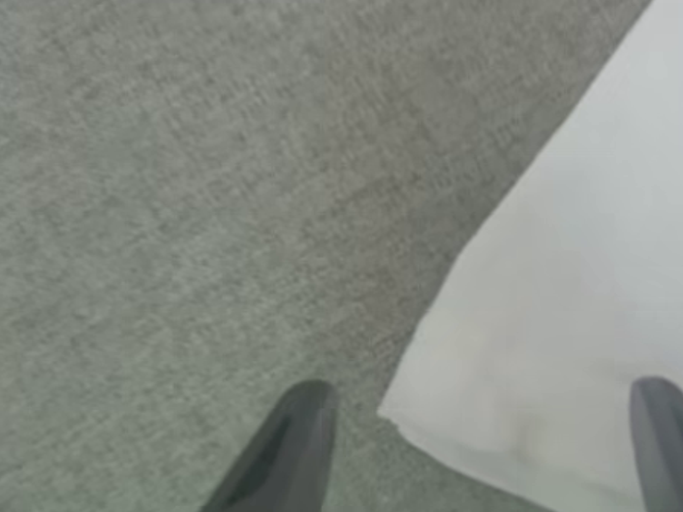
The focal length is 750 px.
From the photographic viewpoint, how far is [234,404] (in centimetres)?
12.2

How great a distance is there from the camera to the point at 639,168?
10.9 centimetres

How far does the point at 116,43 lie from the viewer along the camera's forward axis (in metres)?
0.134

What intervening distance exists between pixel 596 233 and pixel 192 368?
6.7 centimetres

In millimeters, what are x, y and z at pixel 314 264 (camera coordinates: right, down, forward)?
(-4, 1, 122)

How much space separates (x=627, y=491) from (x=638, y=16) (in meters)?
0.075

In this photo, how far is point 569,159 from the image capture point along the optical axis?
0.113 meters

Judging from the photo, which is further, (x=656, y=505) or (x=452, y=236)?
(x=452, y=236)

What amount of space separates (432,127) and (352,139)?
0.013m

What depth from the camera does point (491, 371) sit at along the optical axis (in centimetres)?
11.3

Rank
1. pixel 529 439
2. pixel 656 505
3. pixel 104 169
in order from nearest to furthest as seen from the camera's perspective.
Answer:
pixel 656 505 < pixel 529 439 < pixel 104 169

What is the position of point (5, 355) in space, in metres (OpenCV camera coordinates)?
(-0.053, 0.016, 0.131)

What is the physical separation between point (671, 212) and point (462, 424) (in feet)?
0.150

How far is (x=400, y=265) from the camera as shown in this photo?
0.389ft

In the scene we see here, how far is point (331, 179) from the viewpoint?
0.402ft

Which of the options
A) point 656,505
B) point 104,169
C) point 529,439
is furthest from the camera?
point 104,169

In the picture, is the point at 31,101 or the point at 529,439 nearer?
the point at 529,439

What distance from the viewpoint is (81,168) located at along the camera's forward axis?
0.434ft

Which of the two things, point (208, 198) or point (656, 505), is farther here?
point (208, 198)

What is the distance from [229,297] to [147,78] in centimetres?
3.7

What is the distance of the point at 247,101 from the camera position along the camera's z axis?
12.7cm

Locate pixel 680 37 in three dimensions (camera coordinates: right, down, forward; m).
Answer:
(0.051, -0.034, 0.110)
